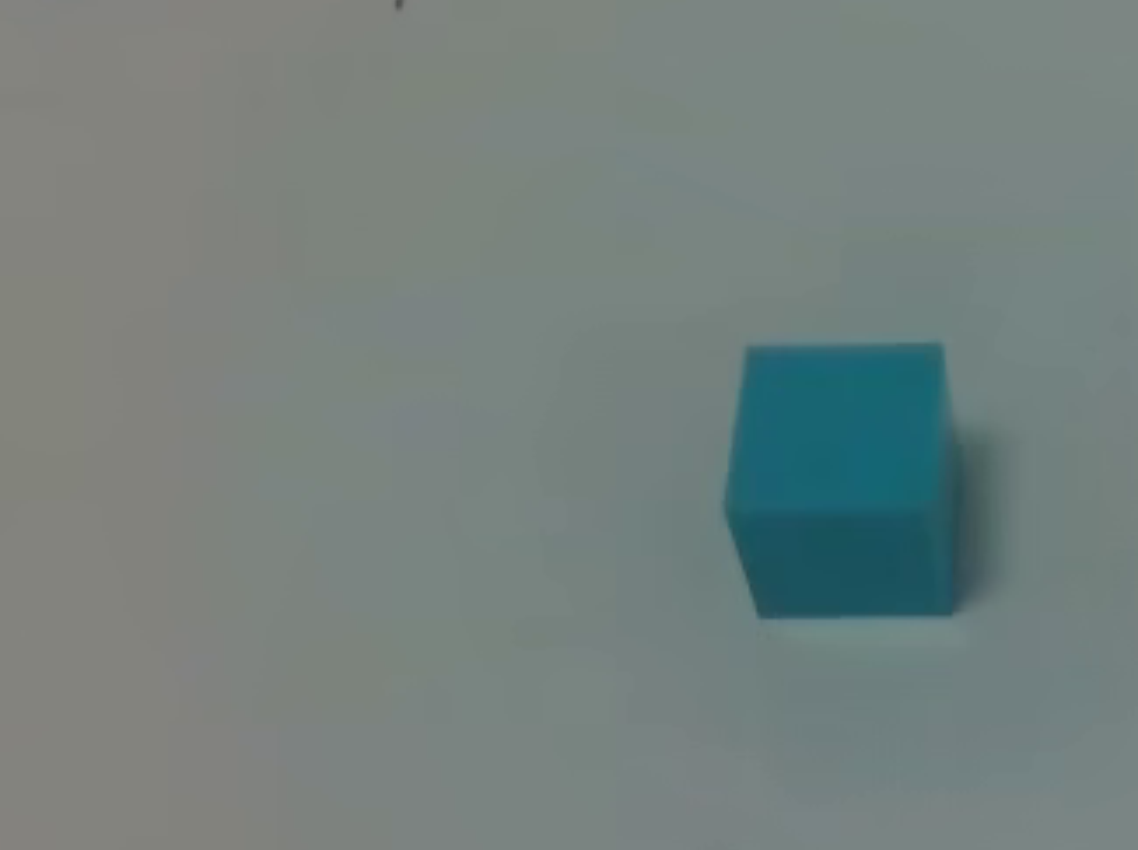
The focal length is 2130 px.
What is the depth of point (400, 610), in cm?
45.4
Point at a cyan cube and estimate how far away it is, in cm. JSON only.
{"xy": [845, 484], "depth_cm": 40.4}
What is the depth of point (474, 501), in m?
0.47
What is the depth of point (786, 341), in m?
0.49
